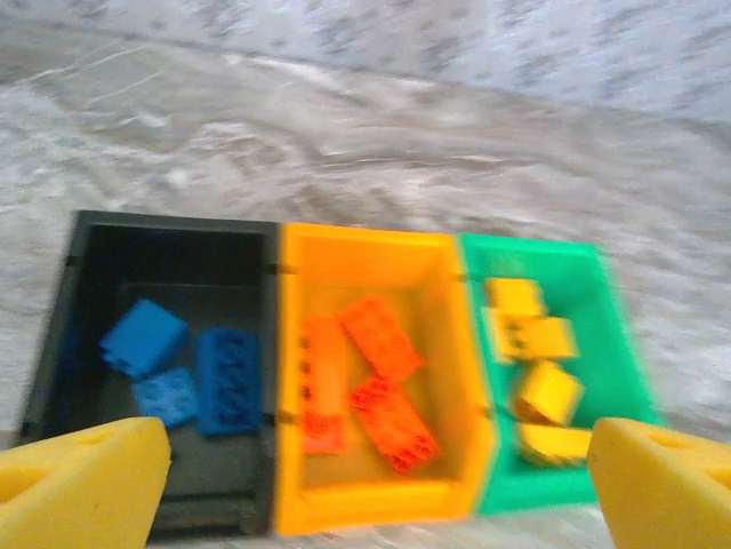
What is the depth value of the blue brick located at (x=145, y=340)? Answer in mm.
279

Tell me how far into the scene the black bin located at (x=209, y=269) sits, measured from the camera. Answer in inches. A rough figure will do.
12

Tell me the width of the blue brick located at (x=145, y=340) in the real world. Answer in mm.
42

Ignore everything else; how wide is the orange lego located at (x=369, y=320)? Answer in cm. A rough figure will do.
4

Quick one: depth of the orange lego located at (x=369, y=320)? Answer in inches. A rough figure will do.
13

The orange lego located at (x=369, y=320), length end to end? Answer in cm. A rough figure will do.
7

